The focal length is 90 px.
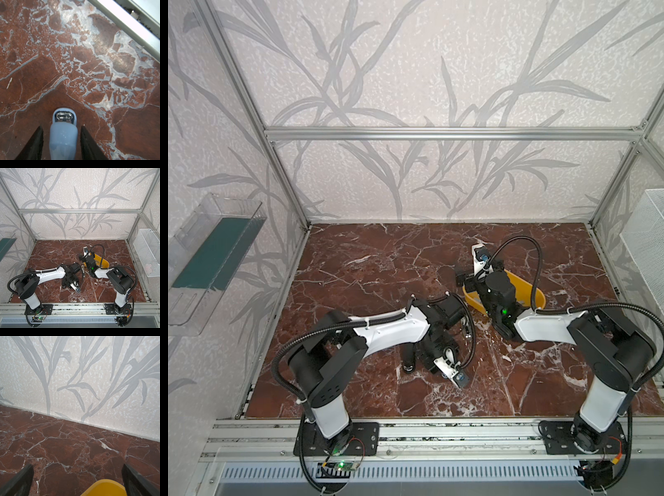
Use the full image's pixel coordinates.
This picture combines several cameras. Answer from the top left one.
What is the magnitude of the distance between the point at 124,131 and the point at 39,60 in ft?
0.42

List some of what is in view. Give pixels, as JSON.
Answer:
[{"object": "light blue stapler", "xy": [62, 135]}]

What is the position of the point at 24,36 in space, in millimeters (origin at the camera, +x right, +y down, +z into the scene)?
(-63, -47, 92)

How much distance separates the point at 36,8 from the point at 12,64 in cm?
6.5

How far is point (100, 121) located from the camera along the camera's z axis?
11.6 centimetres

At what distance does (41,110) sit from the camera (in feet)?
0.35

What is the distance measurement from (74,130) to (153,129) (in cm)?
9.7

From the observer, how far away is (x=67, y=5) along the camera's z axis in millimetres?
93

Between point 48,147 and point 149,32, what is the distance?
0.17 meters

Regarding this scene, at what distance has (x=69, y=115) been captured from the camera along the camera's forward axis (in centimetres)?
10.5

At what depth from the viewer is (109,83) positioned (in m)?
0.11

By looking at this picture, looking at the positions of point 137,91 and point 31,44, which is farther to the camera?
point 137,91

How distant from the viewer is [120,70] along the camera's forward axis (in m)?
0.11

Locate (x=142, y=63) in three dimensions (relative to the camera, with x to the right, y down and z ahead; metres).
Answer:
(0.065, -0.016, 0.111)

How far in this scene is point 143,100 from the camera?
117 millimetres

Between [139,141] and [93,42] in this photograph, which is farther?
[139,141]

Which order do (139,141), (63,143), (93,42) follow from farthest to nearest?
1. (139,141)
2. (93,42)
3. (63,143)

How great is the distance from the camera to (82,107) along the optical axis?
4.38 inches
